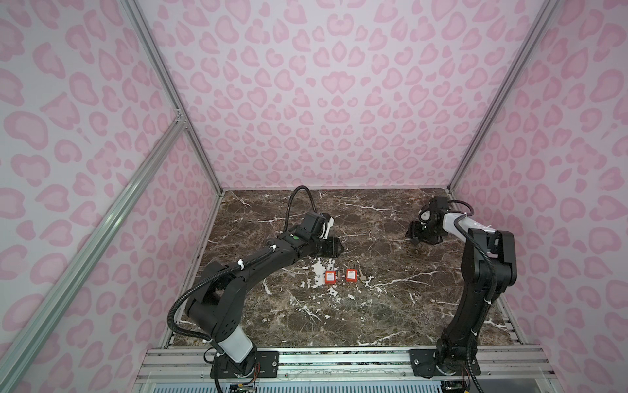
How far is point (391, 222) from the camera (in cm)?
109.7
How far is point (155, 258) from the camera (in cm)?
82.5
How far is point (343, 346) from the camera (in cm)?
78.9
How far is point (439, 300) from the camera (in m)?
0.874
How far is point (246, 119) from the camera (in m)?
0.987
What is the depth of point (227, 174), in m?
1.202
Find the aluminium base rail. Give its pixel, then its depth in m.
(351, 365), 0.759 m
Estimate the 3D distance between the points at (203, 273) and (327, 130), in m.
0.766
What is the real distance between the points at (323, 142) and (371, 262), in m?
0.545
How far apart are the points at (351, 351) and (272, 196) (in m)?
0.753
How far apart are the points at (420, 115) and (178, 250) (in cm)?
109.3
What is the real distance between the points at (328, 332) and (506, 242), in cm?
57.7
